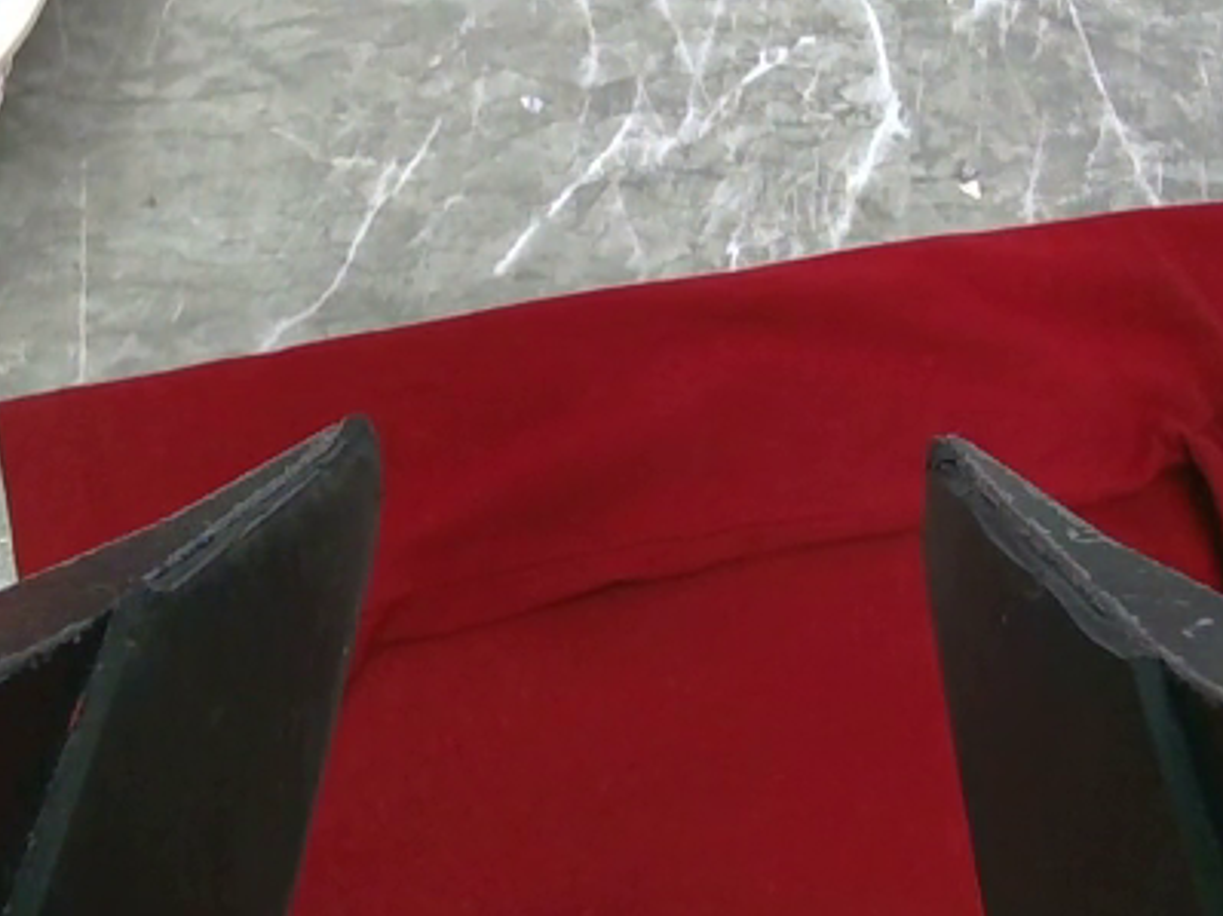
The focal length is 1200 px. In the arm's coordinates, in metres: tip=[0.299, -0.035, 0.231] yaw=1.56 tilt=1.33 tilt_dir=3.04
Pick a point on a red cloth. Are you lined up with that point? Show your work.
Red cloth: at (642, 798)
Going straight down, the gripper lands at: (403, 681)
Offset right in the image: about 0.072 m
Offset up in the image: about -0.027 m
Image right, in the arm's axes = (cos(yaw), sin(yaw)) = (cos(1.56), sin(1.56)) = (0.011, 1.000)
Image up, in the arm's axes = (-sin(yaw), cos(yaw)) = (-1.000, 0.011)
Move = offset right * image right + offset up * image up = 0.072 * (0.011, 1.000) + (-0.027) * (-1.000, 0.011) = (0.028, 0.072) m
Goal = tip + move = (0.299, -0.035) + (0.028, 0.072) = (0.327, 0.037) m
Distance to move = sqrt(0.028^2 + 0.072^2) = 0.077 m
Lined up (within 0.02 m)? 0.077 >= 0.02, so no
